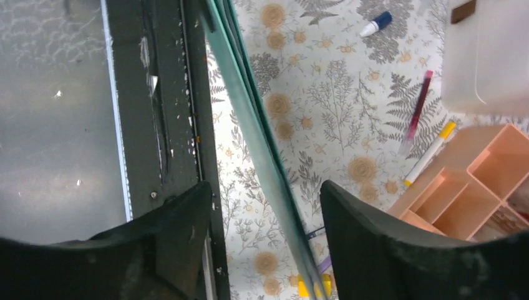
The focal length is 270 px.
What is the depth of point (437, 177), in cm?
41.7
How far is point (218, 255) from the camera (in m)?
0.449
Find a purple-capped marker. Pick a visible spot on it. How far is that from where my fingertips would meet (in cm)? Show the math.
Where the fingertips would meet: at (265, 186), depth: about 14.9 cm
Purple-capped marker: at (382, 20), depth: about 41.4 cm
Forward = object depth - fingertip depth = 41.4 - 14.9 = 26.5 cm
Right of the fingertips: about 18.0 cm
Down from the fingertips: about -22.4 cm
Straight-line distance = sqrt(forward^2 + right^2 + down^2) = sqrt(26.5^2 + 18.0^2 + (-22.4)^2) = 39.1 cm
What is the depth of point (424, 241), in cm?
6.6
